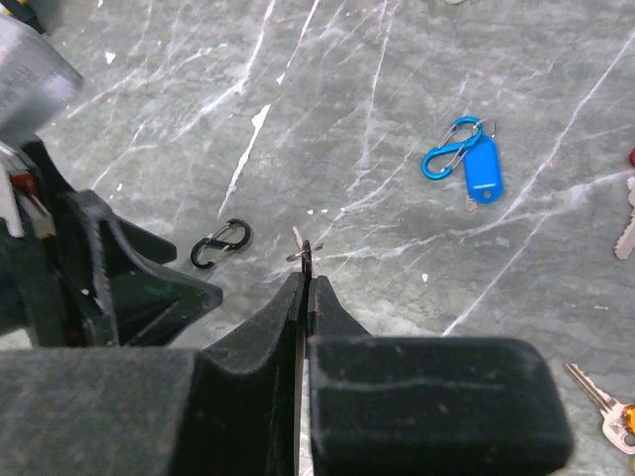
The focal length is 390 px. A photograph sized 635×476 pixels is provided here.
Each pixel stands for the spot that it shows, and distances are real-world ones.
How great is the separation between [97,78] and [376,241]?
1.014 ft

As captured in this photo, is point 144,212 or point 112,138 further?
point 112,138

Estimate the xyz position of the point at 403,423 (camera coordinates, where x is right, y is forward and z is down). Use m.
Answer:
(0.006, 0.030, 0.014)

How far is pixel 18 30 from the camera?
12.7cm

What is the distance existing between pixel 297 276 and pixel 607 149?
23.1cm

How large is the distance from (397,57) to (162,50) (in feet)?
0.71

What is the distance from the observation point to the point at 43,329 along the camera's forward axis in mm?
174

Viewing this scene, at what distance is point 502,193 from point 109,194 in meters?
0.31

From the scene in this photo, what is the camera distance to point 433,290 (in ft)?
0.84

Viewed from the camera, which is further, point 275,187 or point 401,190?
point 275,187

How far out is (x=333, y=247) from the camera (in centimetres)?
27.8

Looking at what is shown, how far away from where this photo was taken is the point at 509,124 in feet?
0.88

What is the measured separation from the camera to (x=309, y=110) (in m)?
0.31

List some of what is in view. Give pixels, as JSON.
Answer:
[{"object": "thin key", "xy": [300, 250]}]

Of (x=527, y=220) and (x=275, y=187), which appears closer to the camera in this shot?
(x=527, y=220)

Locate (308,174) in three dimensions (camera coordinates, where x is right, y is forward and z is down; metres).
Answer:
(-0.013, 0.295, -0.046)

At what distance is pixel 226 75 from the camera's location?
332mm

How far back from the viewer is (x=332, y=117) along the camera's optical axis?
30.0 cm
